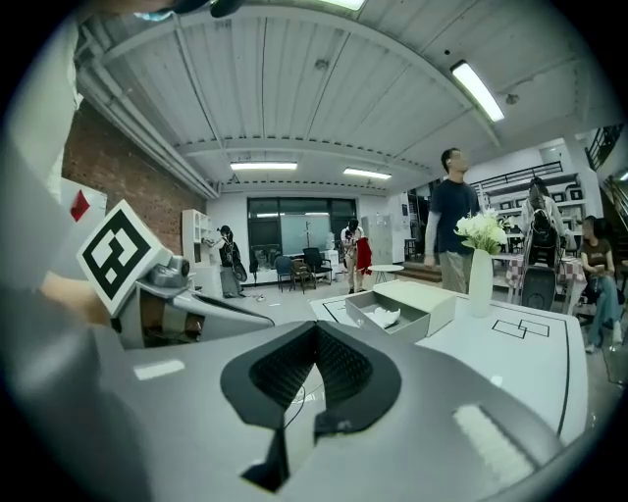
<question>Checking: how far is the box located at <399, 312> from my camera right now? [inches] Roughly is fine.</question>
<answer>14</answer>
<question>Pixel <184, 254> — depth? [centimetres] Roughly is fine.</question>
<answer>230</answer>
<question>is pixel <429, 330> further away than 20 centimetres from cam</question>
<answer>yes</answer>
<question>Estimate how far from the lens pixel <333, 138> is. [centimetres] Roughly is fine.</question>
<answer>221</answer>
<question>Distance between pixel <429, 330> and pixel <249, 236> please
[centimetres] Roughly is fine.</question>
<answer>425</answer>
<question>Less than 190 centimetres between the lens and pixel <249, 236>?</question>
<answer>no</answer>
